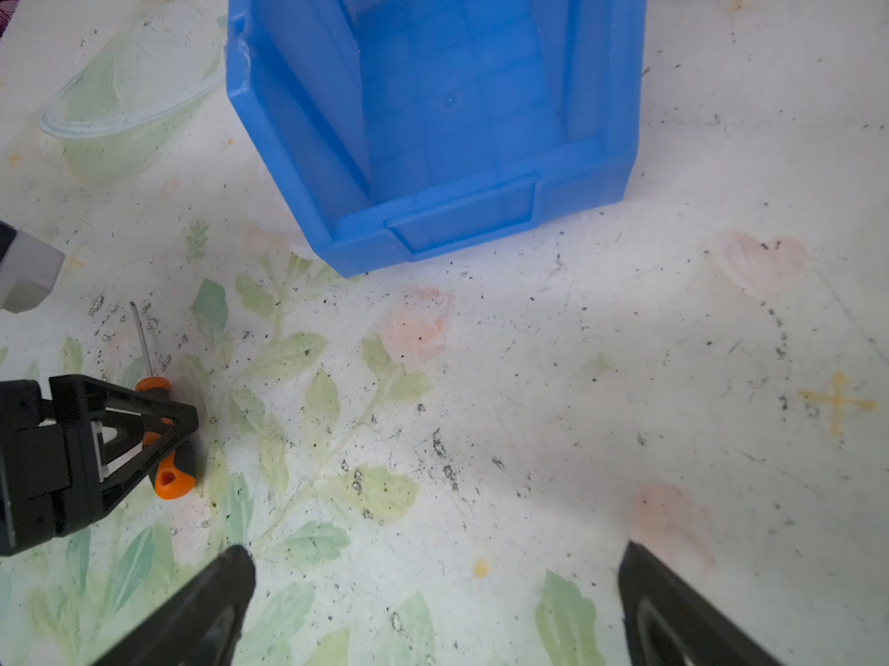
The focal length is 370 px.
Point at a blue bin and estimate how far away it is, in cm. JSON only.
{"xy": [458, 224], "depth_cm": 18.8}
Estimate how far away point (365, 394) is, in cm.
22.6
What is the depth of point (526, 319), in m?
0.208
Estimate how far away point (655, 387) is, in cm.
18.3
